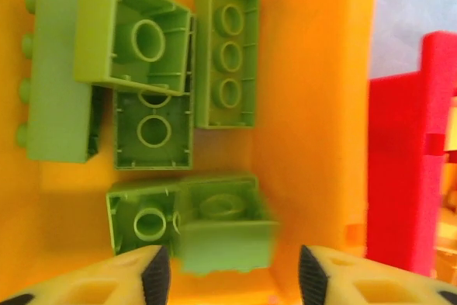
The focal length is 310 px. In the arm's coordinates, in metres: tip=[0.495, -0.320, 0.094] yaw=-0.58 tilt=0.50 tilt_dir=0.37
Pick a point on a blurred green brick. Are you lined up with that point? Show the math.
Blurred green brick: at (225, 227)
Going straight down, the gripper lands at: (218, 241)
Offset right in the picture ≈ 0.002 m
Offset up in the picture ≈ 0.005 m
Picture right, in the arm's axes = (cos(yaw), sin(yaw)) = (cos(-0.58), sin(-0.58)) = (0.836, -0.548)
Picture up, in the arm's axes = (-sin(yaw), cos(yaw)) = (0.548, 0.836)
Move = offset right · picture right + offset up · picture up = 0.002 · (0.836, -0.548) + 0.005 · (0.548, 0.836) = (0.004, 0.003) m
Goal = tip + move = (0.495, -0.320) + (0.004, 0.003) = (0.499, -0.317) m
Distance to move = √(0.004² + 0.003²) = 0.005 m
Lined up (within 0.02 m)? 0.005 < 0.02, so yes
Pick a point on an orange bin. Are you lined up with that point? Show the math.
Orange bin: at (322, 115)
Going straight down, the gripper lands at: (218, 241)
Offset right in the picture ≈ 0.029 m
Offset up in the picture ≈ 0.044 m
Picture right, in the arm's axes = (cos(yaw), sin(yaw)) = (cos(-0.58), sin(-0.58)) = (0.836, -0.548)
Picture up, in the arm's axes = (-sin(yaw), cos(yaw)) = (0.548, 0.836)
Move = offset right · picture right + offset up · picture up = 0.029 · (0.836, -0.548) + 0.044 · (0.548, 0.836) = (0.048, 0.021) m
Goal = tip + move = (0.495, -0.320) + (0.048, 0.021) = (0.543, -0.299) m
Distance to move = √(0.048² + 0.021²) = 0.052 m
Lined up (within 0.02 m)? 0.052 ≥ 0.02, so no
